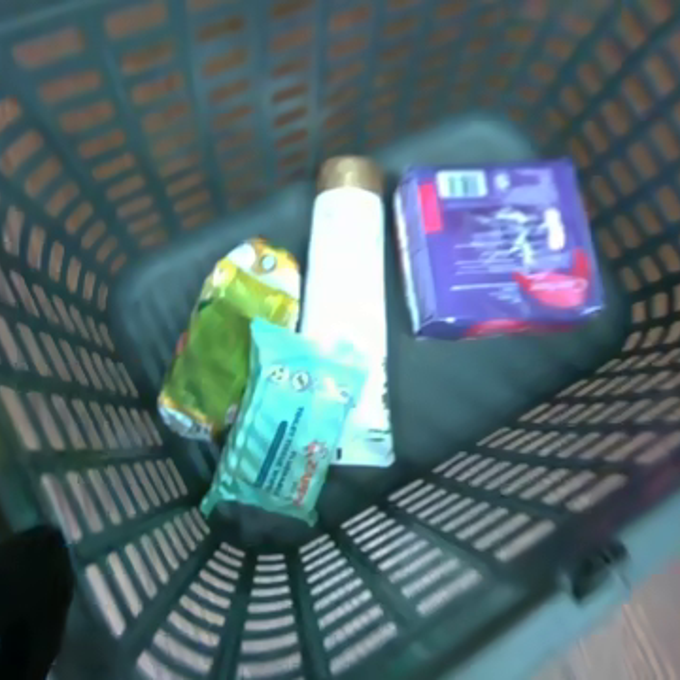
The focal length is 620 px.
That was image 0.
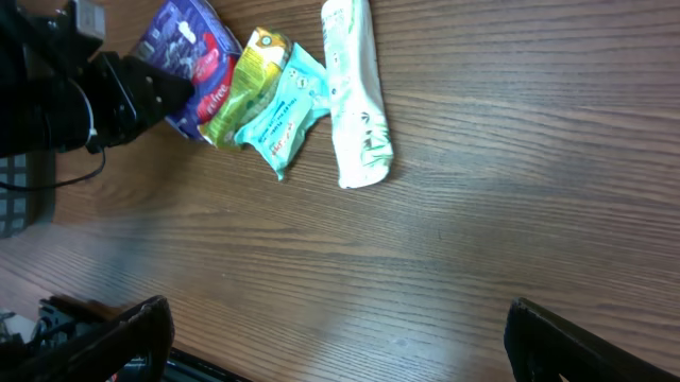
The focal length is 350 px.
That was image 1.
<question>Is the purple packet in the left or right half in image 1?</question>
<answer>Left.</answer>
